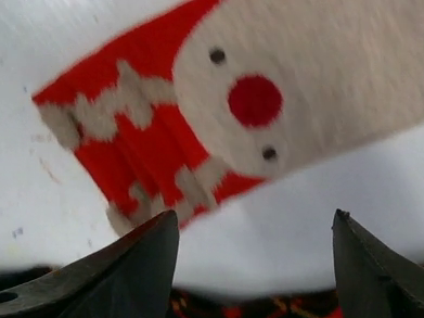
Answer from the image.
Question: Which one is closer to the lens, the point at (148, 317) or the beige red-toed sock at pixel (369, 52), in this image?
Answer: the point at (148, 317)

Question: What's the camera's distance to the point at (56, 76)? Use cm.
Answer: approx. 17.8 cm

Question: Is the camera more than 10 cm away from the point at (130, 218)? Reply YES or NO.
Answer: YES

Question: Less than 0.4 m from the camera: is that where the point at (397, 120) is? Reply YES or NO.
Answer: YES

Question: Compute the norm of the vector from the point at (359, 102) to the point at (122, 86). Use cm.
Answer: approx. 9.3 cm

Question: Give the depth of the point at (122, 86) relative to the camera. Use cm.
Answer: approx. 16.9 cm

